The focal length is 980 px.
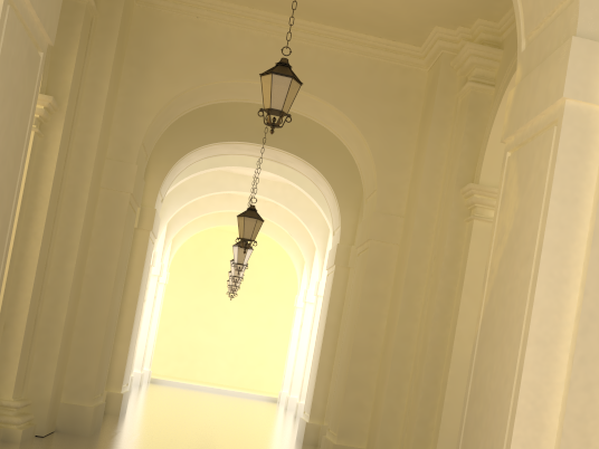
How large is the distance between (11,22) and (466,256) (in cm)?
774

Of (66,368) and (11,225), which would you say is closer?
(11,225)

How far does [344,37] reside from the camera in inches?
597

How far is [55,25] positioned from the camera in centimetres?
770

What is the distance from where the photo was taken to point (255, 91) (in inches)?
620

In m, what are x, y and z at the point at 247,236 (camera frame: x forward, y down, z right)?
(17.60, 0.22, -0.90)

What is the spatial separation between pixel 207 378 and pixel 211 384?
2.37m

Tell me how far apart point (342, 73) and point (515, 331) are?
361 inches

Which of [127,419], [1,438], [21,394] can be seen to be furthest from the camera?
[127,419]

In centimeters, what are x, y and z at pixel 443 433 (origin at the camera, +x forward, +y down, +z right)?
(1256, 275, 188)

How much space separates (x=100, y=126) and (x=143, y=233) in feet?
18.2

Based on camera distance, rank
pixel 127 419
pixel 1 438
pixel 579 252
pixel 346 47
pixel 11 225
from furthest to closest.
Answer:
pixel 127 419 → pixel 346 47 → pixel 1 438 → pixel 11 225 → pixel 579 252

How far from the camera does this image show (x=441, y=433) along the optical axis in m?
12.6

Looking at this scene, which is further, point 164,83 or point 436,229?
point 164,83

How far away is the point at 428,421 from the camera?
12.9m

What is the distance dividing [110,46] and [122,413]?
808cm

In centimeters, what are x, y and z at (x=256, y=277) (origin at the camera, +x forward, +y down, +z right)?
(4143, 225, -178)

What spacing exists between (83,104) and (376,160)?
4.31m

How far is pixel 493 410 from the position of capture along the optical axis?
678 centimetres

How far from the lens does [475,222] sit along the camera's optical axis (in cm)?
1295

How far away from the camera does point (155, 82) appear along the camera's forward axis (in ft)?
49.2

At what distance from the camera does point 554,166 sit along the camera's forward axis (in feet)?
21.3

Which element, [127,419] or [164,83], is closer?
[164,83]
